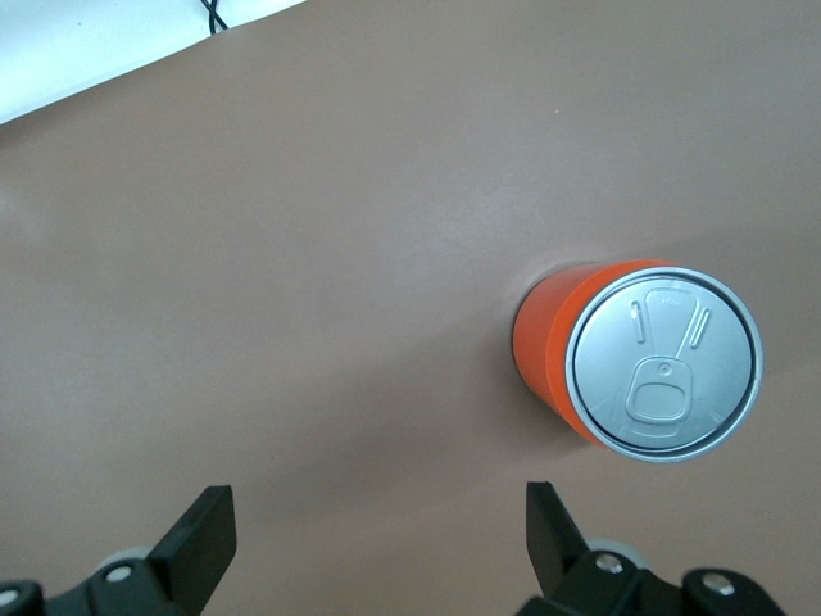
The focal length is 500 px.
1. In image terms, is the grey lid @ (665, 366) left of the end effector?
No
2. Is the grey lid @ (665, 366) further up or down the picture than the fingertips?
Up
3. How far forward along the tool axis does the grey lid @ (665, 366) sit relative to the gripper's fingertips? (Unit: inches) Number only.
10
